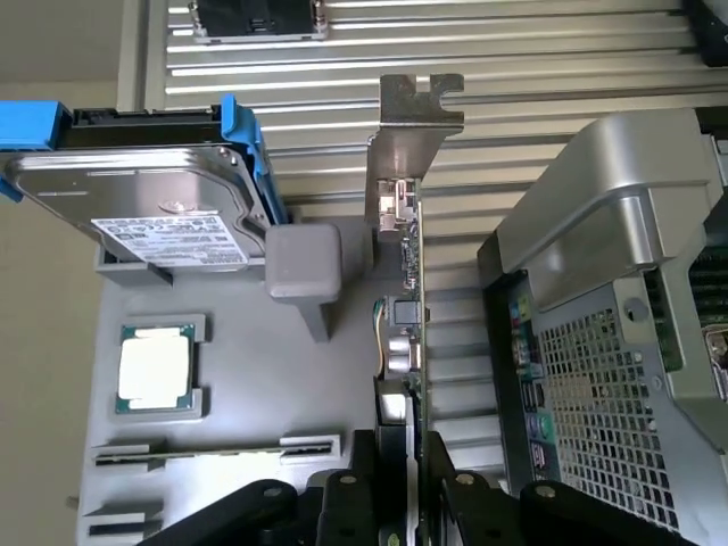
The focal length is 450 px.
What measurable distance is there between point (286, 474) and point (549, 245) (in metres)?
0.20

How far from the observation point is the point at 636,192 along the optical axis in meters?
0.16

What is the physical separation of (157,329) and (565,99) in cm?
35.5

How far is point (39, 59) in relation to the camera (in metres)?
1.25

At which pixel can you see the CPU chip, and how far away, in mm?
[160,369], 275 mm

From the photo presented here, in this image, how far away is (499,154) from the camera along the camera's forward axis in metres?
0.35

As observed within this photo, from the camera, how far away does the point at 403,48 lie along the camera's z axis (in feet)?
1.22

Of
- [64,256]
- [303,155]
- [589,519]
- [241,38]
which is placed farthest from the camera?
[64,256]

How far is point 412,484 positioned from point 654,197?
12.8 centimetres

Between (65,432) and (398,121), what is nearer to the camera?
(398,121)

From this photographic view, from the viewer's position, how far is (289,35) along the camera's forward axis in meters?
0.37

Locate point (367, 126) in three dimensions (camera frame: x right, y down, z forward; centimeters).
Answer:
(0.4, -11.8, 34.9)

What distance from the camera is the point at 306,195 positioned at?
33.4 centimetres

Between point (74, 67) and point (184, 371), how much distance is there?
1417mm

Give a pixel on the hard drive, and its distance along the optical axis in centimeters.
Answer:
[149, 188], 18.6 centimeters

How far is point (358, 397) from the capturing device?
0.29 meters

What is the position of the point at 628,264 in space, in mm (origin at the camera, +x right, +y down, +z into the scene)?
(97, -5, 163)

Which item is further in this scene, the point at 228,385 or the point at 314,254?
the point at 228,385

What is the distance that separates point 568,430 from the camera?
0.22m
